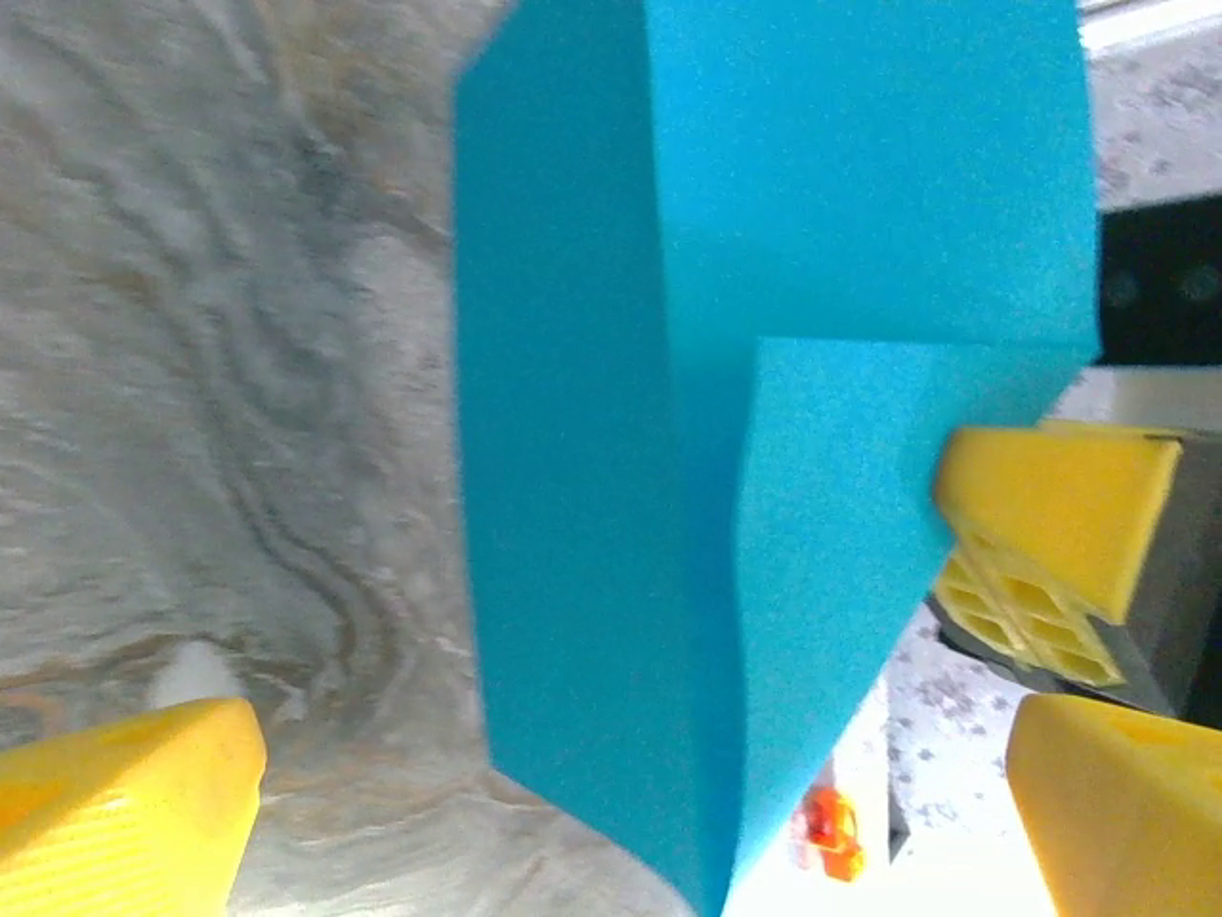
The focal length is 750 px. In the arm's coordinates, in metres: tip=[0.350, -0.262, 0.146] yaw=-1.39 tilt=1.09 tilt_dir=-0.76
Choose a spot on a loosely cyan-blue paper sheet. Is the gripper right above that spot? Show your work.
Loosely cyan-blue paper sheet: pixel (774, 239)
Going straight down, the gripper lands at: (140, 653)
Gap right in the picture ≈ 0.028 m
Gap up in the picture ≈ 0.072 m
Picture right, in the arm's axes = (cos(yaw), sin(yaw)) = (cos(-1.39), sin(-1.39)) = (0.180, -0.984)
Picture up, in the arm's axes = (-sin(yaw), cos(yaw)) = (0.984, 0.180)
Move = gap right × picture right + gap up × picture up = 0.028 × (0.180, -0.984) + 0.072 × (0.984, 0.180) = (0.076, -0.015) m
New position = tip + move = (0.350, -0.262) + (0.076, -0.015) = (0.426, -0.277) m
Distance to move = √(0.076² + (-0.015)²) = 0.077 m
Lined up (within 0.02 m)? 0.077 ≥ 0.02, so no
